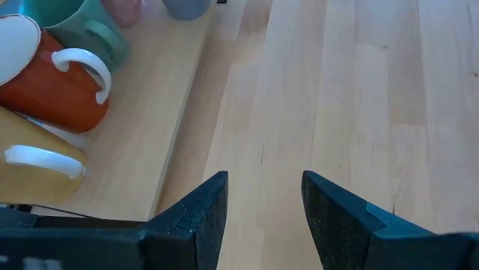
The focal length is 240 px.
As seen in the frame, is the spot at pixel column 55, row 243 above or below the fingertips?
The spot at pixel column 55, row 243 appears below the fingertips in the frame.
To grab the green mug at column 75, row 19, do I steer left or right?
Left for the green mug at column 75, row 19.
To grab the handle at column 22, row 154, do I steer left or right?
Left for the handle at column 22, row 154.
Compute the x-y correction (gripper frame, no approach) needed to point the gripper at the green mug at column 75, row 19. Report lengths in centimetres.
Go 19.8 centimetres left and 8.7 centimetres up.
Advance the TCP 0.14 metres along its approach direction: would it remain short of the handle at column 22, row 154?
no
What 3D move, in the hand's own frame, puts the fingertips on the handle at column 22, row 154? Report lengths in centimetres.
Go 19.4 centimetres left, 2.7 centimetres down and 8.7 centimetres forward.
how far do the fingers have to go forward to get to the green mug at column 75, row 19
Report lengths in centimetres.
Something like 20.2 centimetres.
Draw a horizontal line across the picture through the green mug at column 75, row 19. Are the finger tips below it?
Yes.
